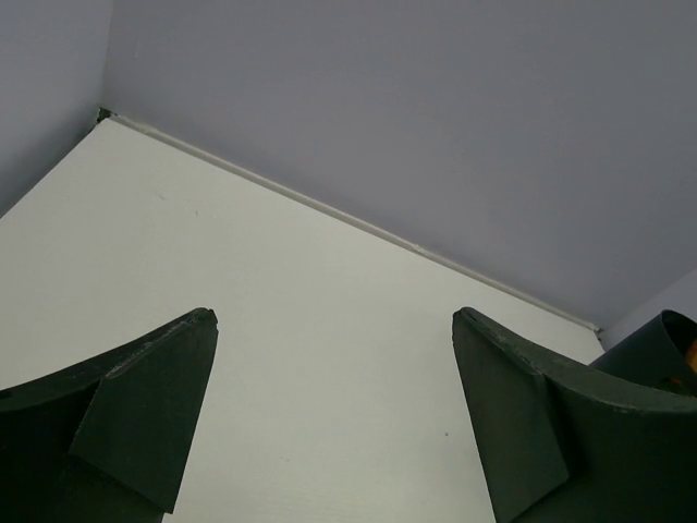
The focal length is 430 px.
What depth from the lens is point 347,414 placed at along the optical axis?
0.51 meters

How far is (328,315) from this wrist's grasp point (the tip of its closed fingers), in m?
0.46

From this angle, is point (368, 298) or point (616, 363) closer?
point (616, 363)

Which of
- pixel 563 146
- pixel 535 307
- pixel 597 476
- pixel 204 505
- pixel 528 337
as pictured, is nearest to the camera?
pixel 597 476

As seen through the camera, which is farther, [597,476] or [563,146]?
[563,146]

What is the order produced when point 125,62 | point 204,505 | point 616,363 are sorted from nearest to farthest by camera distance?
point 204,505, point 616,363, point 125,62

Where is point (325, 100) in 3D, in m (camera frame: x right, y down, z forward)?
(-0.042, -0.264, 0.673)

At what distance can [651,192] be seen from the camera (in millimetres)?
780

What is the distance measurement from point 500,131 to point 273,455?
59.7 cm

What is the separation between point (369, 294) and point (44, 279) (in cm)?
42.4

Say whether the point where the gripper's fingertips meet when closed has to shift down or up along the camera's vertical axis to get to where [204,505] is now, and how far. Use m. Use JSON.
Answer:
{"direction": "down", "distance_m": 0.192}

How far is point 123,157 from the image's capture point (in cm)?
61.3

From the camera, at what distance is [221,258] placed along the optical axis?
57.3 cm

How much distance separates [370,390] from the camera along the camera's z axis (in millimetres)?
550

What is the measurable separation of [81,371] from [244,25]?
0.64m

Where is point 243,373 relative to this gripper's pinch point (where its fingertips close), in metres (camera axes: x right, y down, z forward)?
(-0.115, 0.102, 0.326)

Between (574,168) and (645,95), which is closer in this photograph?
(645,95)

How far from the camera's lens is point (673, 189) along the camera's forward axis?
0.78 m

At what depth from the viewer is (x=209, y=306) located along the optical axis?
51.2 cm

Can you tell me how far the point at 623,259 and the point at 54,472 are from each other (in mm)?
1030

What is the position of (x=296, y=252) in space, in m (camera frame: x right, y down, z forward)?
(-0.085, -0.024, 0.660)

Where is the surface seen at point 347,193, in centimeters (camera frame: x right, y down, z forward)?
(-0.7, -13.6, 78.4)

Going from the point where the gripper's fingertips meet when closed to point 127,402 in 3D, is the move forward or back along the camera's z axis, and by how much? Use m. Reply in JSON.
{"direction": "back", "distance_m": 0.060}

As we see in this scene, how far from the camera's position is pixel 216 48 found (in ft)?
2.04

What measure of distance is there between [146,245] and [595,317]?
3.197ft

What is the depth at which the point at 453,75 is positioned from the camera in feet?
2.12

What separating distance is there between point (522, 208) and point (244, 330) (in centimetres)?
57.0
